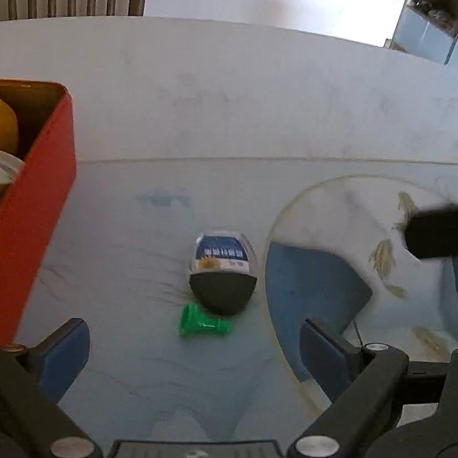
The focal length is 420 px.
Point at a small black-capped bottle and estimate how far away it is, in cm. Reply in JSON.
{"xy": [223, 269], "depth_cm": 22.0}
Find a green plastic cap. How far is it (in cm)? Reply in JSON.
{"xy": [203, 321], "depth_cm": 20.9}
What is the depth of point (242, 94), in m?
0.383
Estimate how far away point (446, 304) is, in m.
0.240
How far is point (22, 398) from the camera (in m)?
0.072
